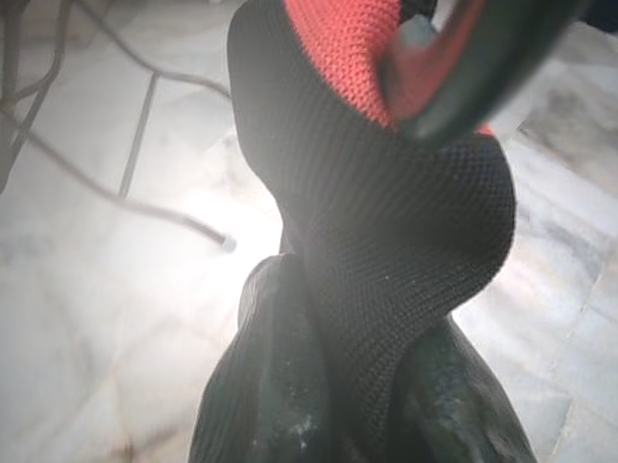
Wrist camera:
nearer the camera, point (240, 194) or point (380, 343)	point (380, 343)
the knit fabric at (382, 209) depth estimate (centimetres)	5.9
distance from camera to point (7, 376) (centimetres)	79.0
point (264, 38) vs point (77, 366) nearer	point (264, 38)
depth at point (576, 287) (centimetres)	89.5
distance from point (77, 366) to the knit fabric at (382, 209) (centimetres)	87.1
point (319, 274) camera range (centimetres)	6.4
